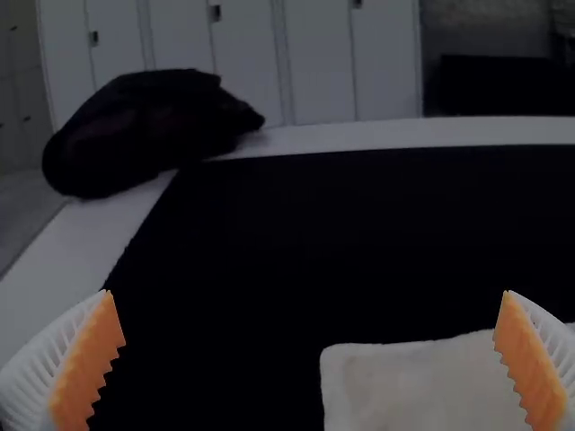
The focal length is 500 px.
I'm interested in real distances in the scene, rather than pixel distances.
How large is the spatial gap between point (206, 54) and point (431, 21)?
6.172 ft

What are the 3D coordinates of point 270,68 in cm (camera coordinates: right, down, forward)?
(-31.5, -114.9, 349.6)

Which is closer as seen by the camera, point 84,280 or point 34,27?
point 84,280

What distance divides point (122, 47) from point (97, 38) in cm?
25.3

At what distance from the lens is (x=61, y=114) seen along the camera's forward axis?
3.617 m

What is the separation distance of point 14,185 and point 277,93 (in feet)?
8.204

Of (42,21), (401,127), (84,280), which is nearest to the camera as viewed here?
(84,280)

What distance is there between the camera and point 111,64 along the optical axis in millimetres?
3444

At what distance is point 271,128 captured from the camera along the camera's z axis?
3.742ft

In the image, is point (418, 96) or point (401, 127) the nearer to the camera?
point (401, 127)

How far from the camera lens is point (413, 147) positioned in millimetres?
898

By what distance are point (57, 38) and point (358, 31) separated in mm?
2460

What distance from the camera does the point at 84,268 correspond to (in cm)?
60.3

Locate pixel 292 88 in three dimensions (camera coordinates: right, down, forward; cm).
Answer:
(-15.7, -101.1, 357.4)

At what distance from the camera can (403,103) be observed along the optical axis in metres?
3.614

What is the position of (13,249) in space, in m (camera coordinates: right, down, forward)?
(-1.853, 0.154, 2.510)

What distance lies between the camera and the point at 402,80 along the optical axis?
3.519 m

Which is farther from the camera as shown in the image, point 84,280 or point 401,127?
point 401,127

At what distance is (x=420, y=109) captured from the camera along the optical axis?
362.4 cm

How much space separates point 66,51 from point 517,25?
3891 millimetres

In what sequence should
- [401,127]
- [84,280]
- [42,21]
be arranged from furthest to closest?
1. [42,21]
2. [401,127]
3. [84,280]

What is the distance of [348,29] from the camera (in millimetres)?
3340

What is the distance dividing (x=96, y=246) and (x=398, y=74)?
3.206m
